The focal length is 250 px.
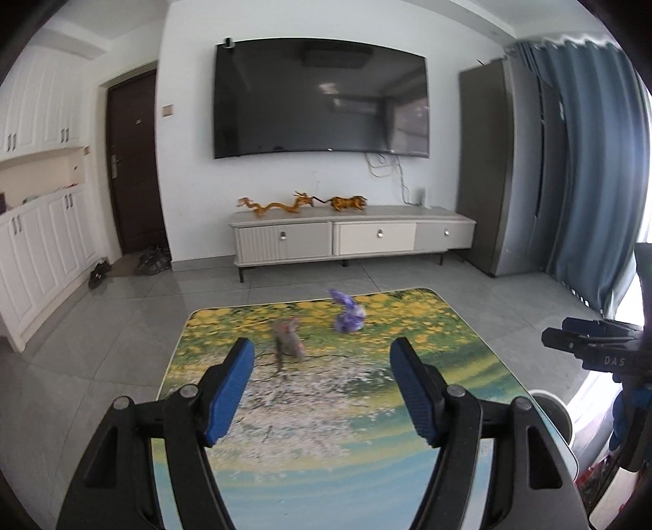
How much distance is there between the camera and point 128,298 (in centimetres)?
139.7

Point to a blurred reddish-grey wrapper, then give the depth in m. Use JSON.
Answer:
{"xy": [288, 341], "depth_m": 0.408}

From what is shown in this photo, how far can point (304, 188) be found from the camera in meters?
1.670

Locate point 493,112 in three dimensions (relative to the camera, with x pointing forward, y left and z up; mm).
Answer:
(1225, -1260, 1195)

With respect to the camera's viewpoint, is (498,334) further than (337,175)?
No

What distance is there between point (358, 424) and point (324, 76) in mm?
1836

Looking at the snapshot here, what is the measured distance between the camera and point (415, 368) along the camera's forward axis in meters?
0.086

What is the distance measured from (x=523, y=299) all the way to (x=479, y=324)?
607mm

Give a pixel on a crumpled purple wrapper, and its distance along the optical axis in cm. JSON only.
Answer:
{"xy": [347, 314], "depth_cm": 45.3}

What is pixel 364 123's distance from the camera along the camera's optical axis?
4.884 feet

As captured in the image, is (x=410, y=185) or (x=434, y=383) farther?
(x=410, y=185)

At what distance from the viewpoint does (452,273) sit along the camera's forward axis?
1.718 metres

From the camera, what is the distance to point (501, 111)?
3.745 feet

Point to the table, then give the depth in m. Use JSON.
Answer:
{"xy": [326, 481], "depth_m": 0.214}

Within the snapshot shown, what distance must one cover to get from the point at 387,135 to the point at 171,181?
5.227ft

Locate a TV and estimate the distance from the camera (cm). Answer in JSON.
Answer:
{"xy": [322, 98], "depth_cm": 136.8}

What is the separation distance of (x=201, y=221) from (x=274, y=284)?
735mm

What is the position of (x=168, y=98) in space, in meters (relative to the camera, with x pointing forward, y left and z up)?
(1.203, 1.112, 1.265)

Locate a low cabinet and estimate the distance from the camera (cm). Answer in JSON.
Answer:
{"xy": [351, 237], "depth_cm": 160.0}

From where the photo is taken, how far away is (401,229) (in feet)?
5.368

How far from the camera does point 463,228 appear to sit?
1727 mm

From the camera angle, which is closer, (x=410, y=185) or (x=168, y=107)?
(x=168, y=107)
